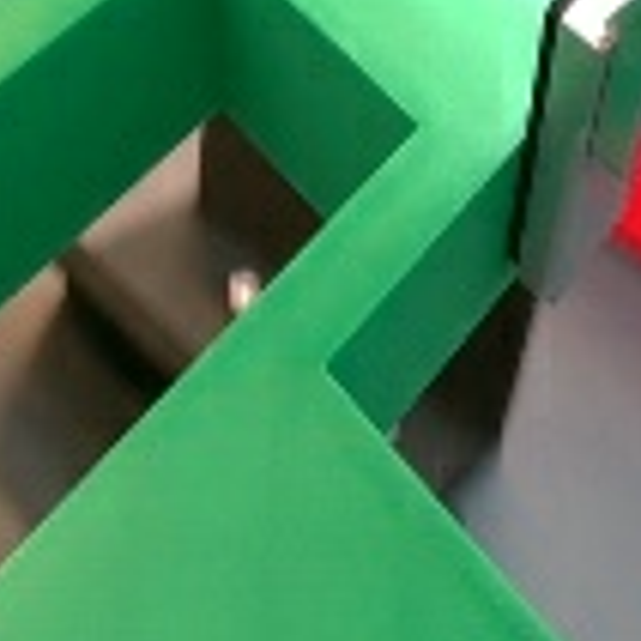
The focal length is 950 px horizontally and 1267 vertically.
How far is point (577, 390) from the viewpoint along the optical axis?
0.297 metres

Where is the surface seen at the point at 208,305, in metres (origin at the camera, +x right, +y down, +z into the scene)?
(-0.033, -0.004, 0.278)

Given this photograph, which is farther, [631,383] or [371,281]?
[631,383]

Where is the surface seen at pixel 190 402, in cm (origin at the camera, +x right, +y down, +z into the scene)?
(-1.3, 0.6, 9.9)

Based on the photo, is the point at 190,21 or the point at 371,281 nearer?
the point at 371,281

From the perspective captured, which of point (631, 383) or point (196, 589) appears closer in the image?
point (196, 589)

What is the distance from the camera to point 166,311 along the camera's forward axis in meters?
0.272

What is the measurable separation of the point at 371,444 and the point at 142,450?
0.023 metres

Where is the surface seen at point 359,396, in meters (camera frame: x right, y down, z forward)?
(0.005, 0.007, 0.111)

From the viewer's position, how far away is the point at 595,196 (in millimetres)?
116

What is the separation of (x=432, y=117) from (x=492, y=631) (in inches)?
1.95

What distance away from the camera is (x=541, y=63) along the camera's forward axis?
10.8cm

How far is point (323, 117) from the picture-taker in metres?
0.132

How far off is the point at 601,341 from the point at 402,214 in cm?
22.5

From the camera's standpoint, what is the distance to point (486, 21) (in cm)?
12.5

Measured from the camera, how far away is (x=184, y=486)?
9.5cm

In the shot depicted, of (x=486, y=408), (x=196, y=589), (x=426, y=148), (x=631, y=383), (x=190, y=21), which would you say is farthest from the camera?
(x=631, y=383)

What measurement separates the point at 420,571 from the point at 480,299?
0.137 ft

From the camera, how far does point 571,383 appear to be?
0.299 metres

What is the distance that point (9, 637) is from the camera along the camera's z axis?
8.7 cm

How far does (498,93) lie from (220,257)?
0.601 ft

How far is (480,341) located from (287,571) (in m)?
0.173

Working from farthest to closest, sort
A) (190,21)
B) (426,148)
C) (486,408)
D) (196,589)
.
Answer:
1. (486,408)
2. (190,21)
3. (426,148)
4. (196,589)
